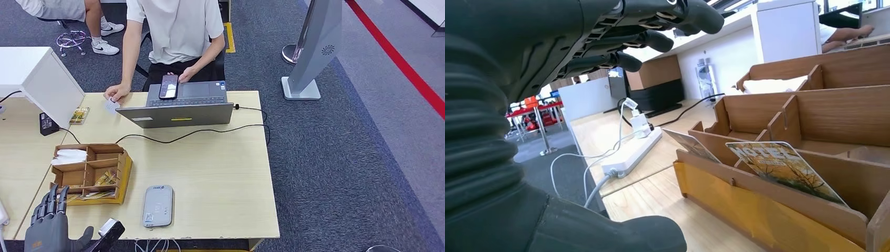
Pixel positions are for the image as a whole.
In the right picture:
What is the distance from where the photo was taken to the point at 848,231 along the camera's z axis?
0.393 feet

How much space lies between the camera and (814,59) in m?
0.241

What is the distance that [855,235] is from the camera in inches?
4.60

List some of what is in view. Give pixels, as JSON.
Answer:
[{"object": "power strip", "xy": [632, 154]}]
